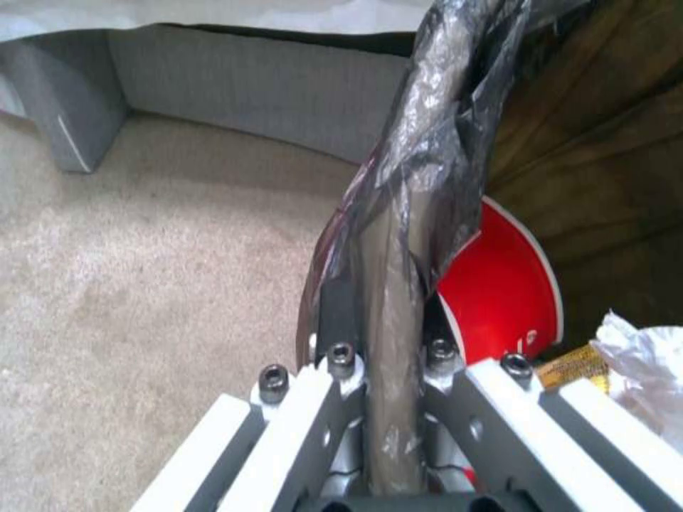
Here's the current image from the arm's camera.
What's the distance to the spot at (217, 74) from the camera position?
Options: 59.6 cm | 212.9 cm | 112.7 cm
59.6 cm
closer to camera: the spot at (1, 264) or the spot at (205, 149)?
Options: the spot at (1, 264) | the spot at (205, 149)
the spot at (1, 264)
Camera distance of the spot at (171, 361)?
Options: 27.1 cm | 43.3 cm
43.3 cm
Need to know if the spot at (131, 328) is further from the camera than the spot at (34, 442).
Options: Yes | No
Yes
